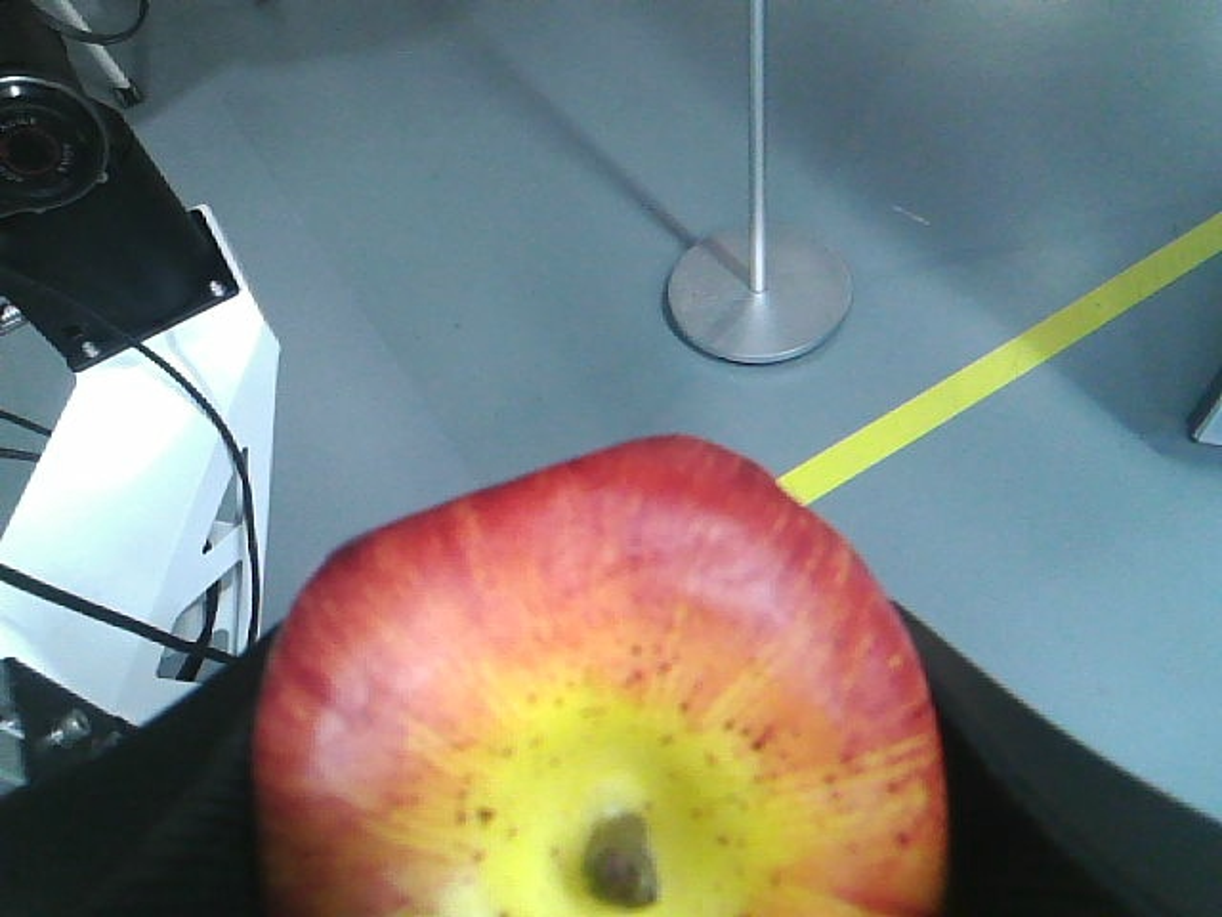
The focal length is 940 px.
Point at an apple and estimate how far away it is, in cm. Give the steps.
Pixel: (602, 633)
Edges: (264, 676), (925, 676)
Apparent size = 925 − 264 = 661 px
Real size ≈ 6.2 cm
Depth = focal length × real size ÷ apparent size = 940 × 6.2 ÷ 661 = 8.8 cm
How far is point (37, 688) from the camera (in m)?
0.350
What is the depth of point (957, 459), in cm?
126.8
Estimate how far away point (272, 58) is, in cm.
209.7
